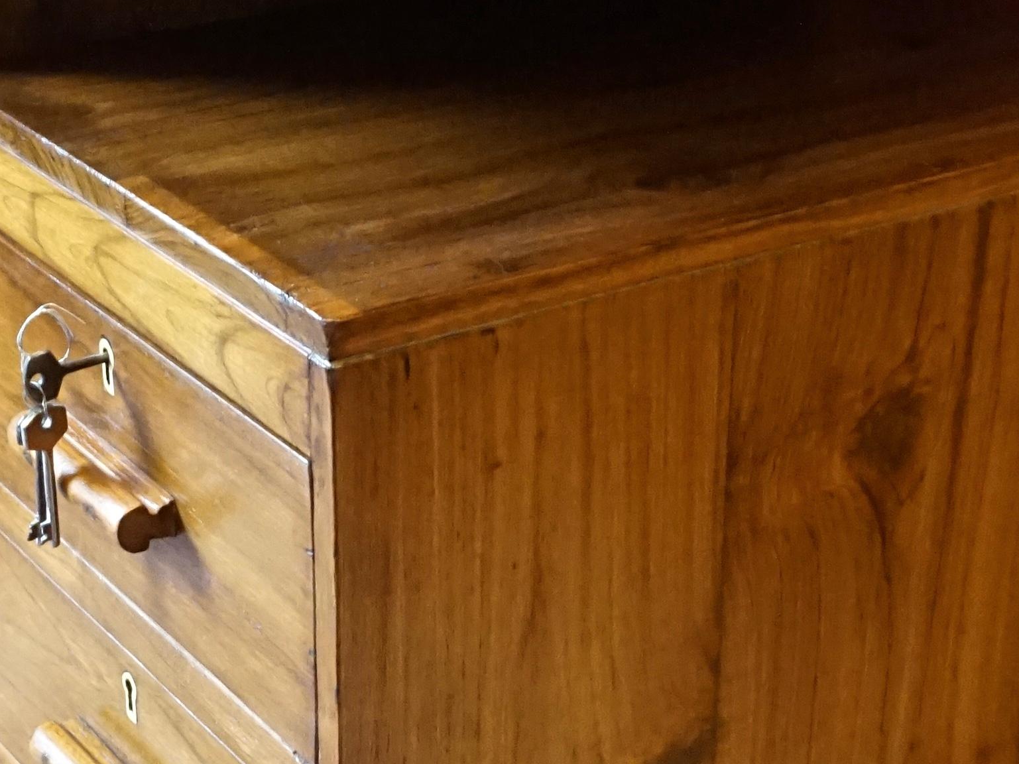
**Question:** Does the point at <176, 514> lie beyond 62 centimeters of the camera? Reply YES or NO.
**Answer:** YES

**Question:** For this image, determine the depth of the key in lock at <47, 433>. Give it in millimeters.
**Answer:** 1097 millimeters.

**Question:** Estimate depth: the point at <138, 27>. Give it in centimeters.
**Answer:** Close to 122.8 centimeters.

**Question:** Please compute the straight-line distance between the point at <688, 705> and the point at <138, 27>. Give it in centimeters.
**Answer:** I get 36.3 centimeters.

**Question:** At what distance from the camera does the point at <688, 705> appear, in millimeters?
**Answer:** About 1075 millimeters from the camera.

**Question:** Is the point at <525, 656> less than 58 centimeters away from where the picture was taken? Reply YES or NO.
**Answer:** NO

